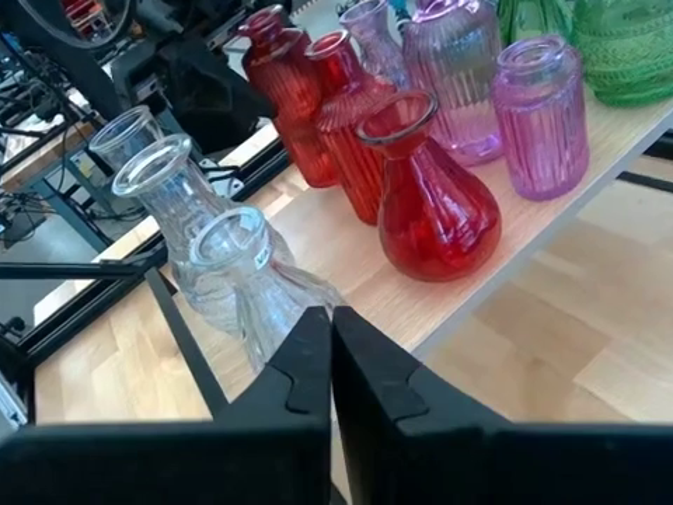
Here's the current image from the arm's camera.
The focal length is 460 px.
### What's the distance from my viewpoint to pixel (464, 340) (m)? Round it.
around 0.42 m

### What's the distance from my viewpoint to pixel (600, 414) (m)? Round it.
around 0.34 m

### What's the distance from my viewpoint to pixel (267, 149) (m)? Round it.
around 0.78 m

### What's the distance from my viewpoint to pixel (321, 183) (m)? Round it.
around 0.37 m

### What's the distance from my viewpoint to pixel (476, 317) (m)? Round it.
around 0.43 m

